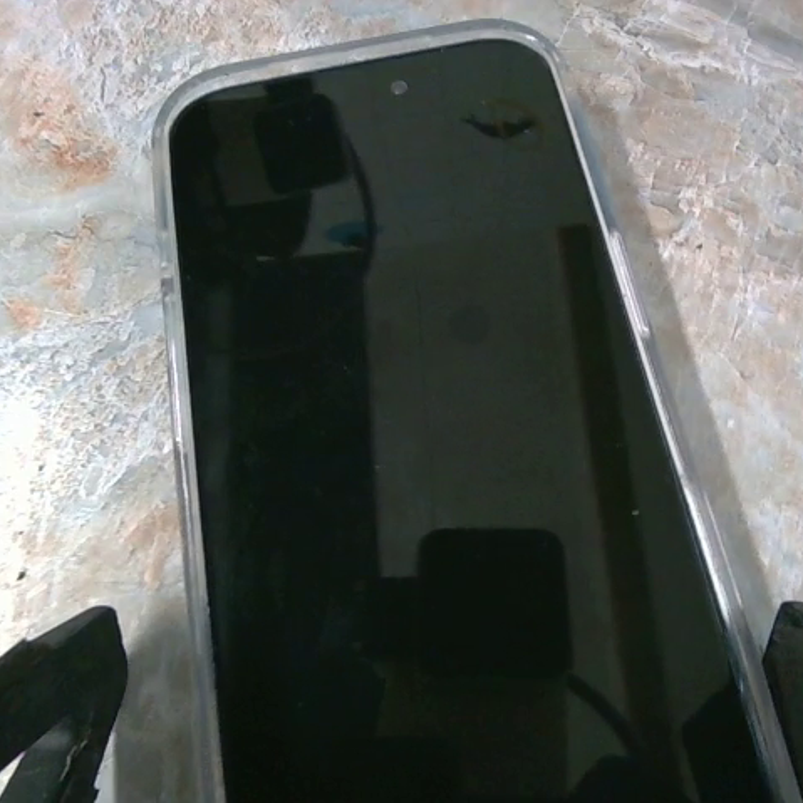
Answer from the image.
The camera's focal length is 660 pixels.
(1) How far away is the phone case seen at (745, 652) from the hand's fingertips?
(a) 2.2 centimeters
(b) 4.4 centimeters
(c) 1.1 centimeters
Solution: b
